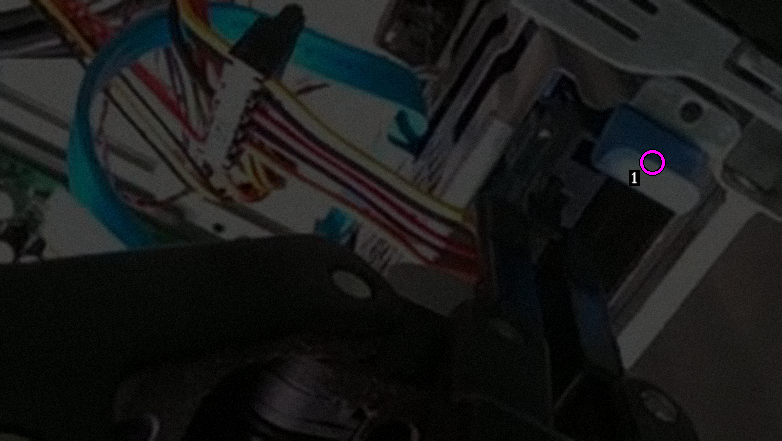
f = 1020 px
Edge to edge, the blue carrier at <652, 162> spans 10mm.
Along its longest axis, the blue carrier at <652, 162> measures 18mm.
